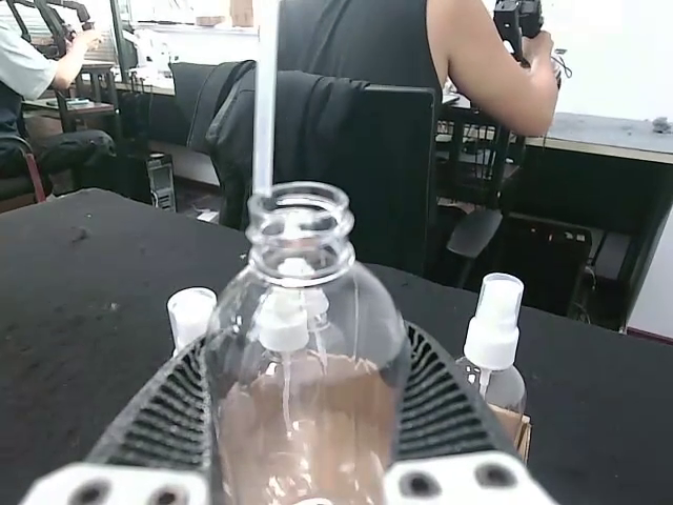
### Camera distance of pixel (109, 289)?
0.52 m

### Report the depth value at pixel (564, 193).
1.48 m

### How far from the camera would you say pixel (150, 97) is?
2.00 m

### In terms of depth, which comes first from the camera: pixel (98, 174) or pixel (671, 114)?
pixel (671, 114)

